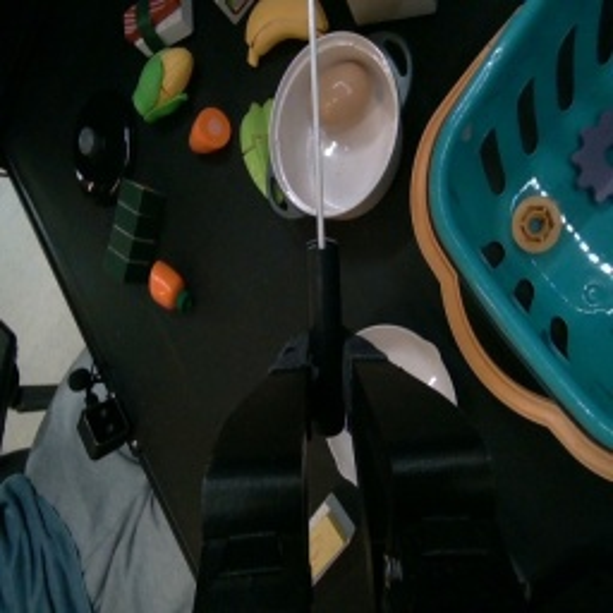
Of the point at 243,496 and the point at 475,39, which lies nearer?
the point at 243,496

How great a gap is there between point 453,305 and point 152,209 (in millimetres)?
367

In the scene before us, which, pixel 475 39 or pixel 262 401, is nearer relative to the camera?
pixel 262 401

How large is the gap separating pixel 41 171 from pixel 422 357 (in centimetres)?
59.0

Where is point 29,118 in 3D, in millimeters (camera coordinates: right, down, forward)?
(-432, -218, 579)

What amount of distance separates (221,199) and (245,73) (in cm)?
10.8

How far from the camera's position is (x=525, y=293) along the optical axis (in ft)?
0.926

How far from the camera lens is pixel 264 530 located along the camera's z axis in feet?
0.235

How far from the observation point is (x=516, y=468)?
308mm

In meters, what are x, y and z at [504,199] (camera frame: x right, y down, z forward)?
(0.160, -0.064, 0.304)

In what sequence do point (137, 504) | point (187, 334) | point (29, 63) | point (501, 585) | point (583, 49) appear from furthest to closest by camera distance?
1. point (137, 504)
2. point (29, 63)
3. point (187, 334)
4. point (583, 49)
5. point (501, 585)

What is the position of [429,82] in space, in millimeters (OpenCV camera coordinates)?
(109, -150, 335)

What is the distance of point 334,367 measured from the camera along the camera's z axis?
126mm

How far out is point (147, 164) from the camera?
0.475 meters

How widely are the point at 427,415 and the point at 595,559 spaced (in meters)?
0.311

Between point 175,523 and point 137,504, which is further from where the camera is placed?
point 137,504

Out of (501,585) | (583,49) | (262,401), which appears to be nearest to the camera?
(501,585)

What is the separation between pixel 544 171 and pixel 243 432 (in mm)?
309

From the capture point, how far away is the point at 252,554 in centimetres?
7.1

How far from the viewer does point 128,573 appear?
65.3 cm

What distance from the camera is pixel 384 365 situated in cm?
10.9

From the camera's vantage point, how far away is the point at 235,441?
0.082 m

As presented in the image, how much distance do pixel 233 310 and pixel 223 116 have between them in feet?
0.526
